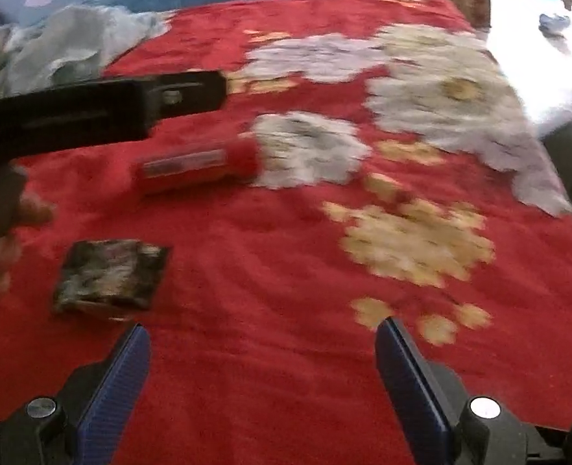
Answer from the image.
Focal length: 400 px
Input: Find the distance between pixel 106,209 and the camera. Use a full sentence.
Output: The distance from the camera to pixel 106,209 is 26.5 centimeters.
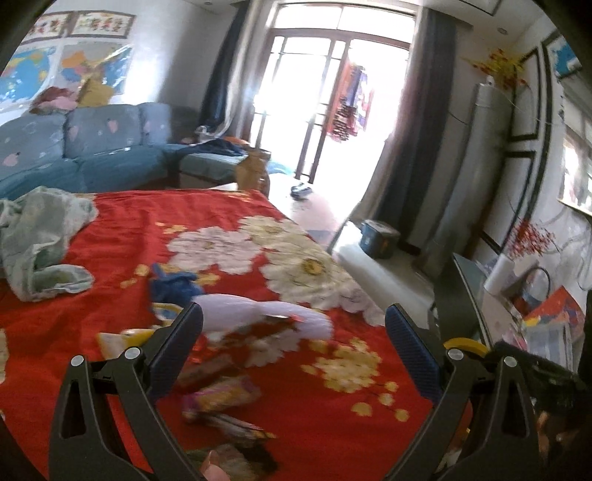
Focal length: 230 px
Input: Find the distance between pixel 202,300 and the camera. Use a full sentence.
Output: The distance from the camera to pixel 202,300 is 21.4 centimeters.
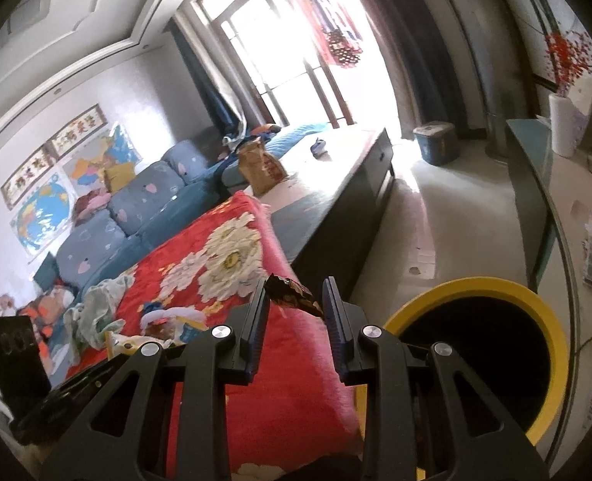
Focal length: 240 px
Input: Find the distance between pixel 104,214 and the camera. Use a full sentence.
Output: The distance from the camera to pixel 104,214 is 202.3 centimeters.
